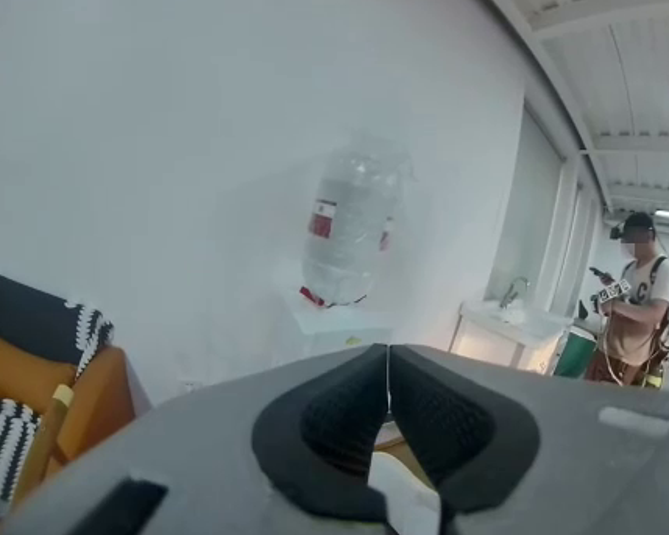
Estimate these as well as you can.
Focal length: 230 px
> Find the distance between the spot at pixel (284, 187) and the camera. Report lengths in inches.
29.8 inches.
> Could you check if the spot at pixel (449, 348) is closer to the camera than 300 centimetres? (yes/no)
Yes
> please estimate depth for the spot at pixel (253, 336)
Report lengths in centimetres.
86.8 centimetres.
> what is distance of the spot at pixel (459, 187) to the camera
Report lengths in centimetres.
Maybe 102.2 centimetres.
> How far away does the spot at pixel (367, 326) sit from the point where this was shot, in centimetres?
It's about 67.6 centimetres away.
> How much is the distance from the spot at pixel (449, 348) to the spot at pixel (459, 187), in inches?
They're about 38.2 inches apart.
